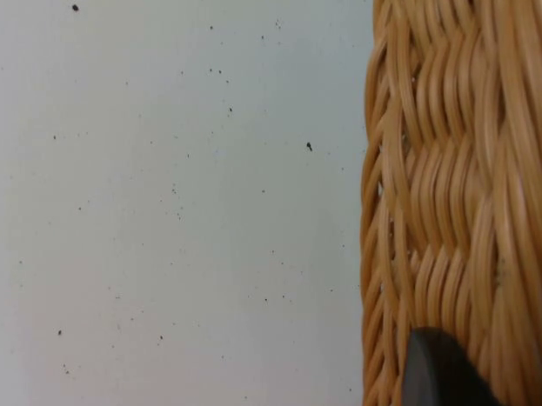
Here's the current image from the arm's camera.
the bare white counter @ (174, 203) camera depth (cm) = 22.1
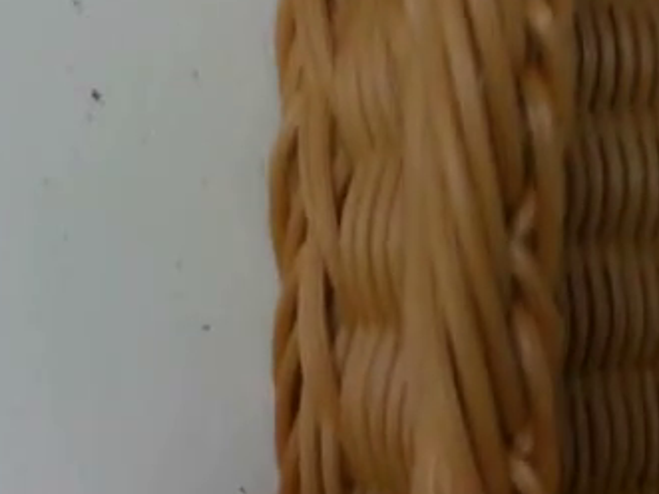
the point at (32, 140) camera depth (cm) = 16.0
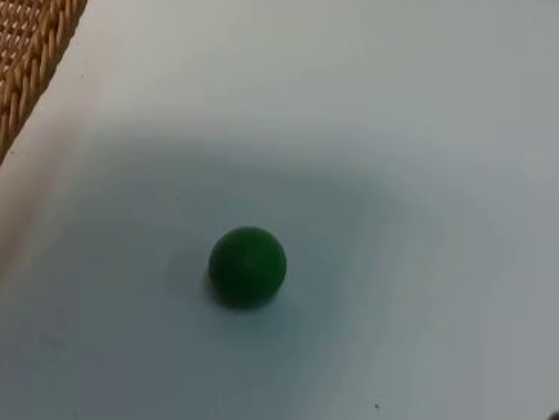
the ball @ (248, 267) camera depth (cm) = 51.6
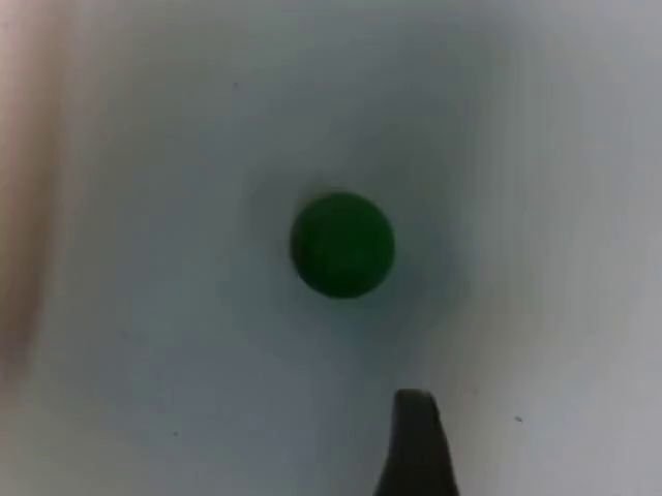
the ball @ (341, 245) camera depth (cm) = 25.4
